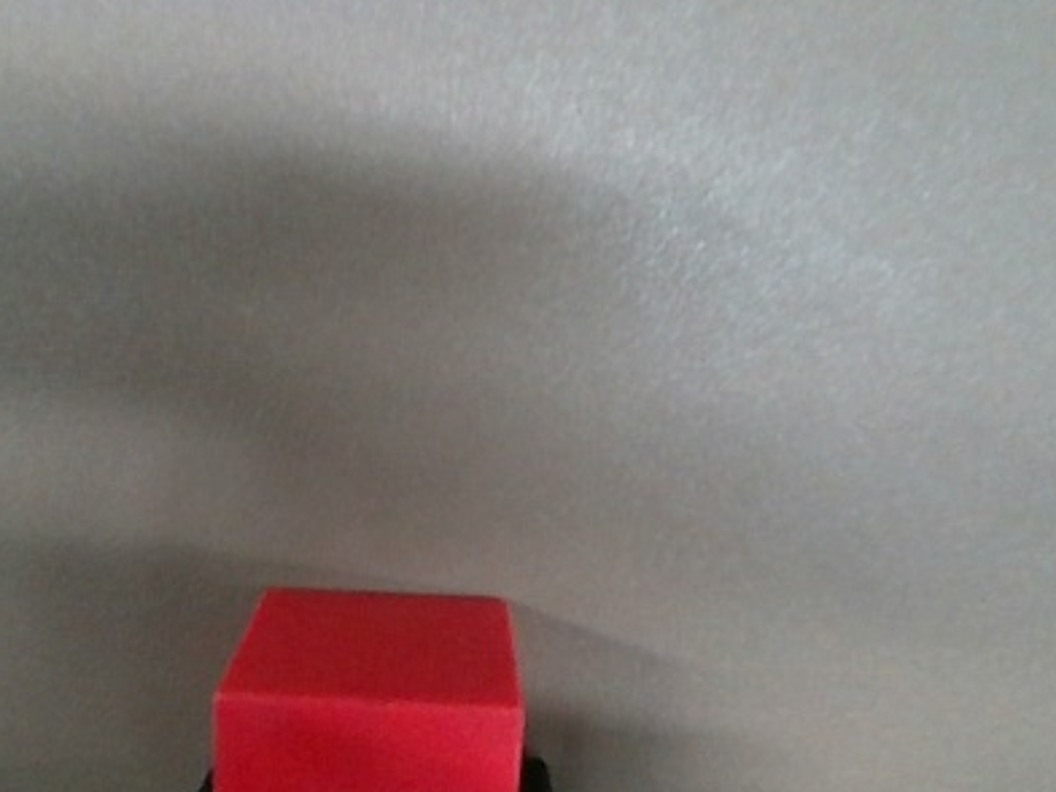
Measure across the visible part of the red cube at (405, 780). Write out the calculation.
Actual span ≈ 3.4 cm
Edges: (216, 772), (514, 786)
Span in pixels = √((514 − 216)² + (786 − 772)²) = 298 px
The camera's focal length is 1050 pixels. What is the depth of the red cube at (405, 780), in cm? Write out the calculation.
Distance = focal length × actual span ÷ span in pixels = 1050 × 3.4 ÷ 298 = 12.0 cm
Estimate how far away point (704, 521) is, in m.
0.144
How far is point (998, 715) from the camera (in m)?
0.150
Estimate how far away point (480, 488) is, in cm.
14.3
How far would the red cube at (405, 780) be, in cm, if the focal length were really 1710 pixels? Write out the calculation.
Distance = focal length × actual span ÷ span in pixels = 1710 × 3.4 ÷ 298 = 19.5 cm
